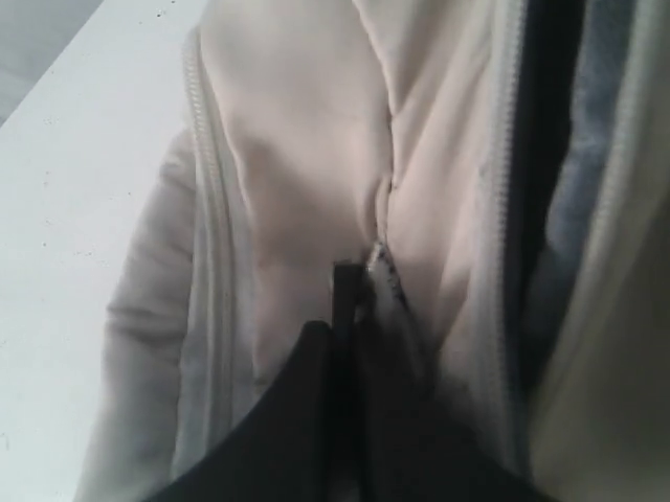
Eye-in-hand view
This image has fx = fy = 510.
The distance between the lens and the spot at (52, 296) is 36 centimeters.
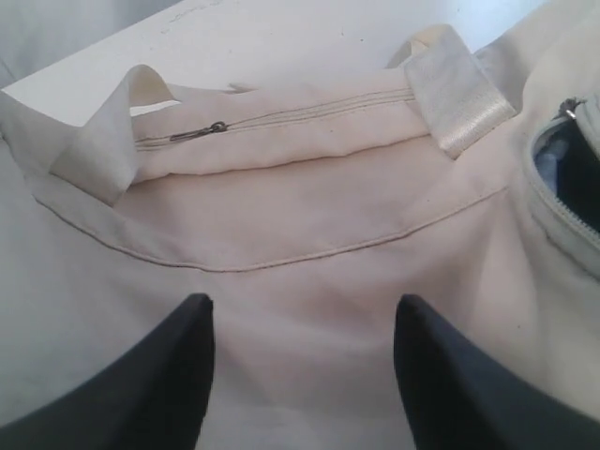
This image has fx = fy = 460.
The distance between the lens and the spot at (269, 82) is 42 centimeters.
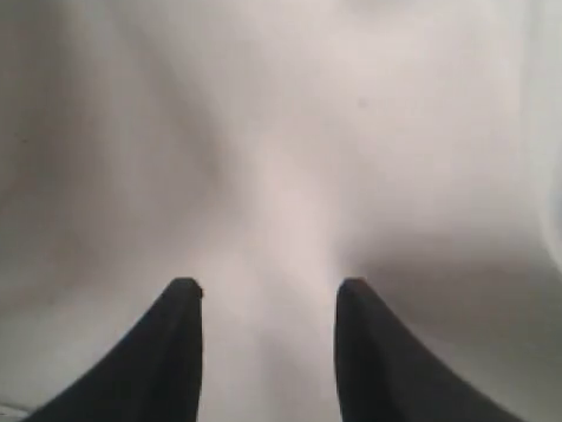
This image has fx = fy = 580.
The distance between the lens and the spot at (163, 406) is 9 centimeters.
